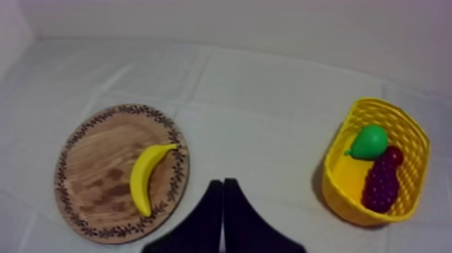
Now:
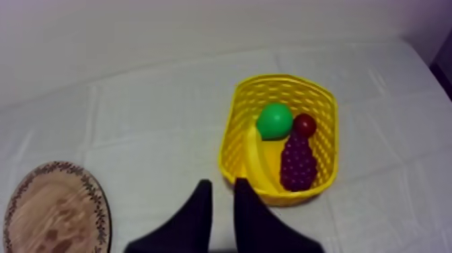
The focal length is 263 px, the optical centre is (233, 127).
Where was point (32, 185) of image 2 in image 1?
[111, 119]
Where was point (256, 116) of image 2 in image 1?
[356, 133]
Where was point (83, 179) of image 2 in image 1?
[170, 133]
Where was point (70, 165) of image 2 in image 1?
[160, 115]
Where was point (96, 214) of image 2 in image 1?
[174, 170]
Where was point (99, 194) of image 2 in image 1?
[184, 153]
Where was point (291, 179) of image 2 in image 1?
[372, 200]
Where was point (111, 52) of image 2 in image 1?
[235, 24]
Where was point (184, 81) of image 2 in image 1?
[297, 77]
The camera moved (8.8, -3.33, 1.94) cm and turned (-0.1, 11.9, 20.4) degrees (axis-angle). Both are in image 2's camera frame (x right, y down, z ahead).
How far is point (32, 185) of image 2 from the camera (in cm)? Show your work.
In image 1: (111, 119)
Lens distortion: too large to triangulate
Depth ≈ 44.8 cm
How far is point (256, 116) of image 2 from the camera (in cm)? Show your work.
In image 1: (356, 133)
Lens distortion: too large to triangulate
Depth ≈ 50.5 cm
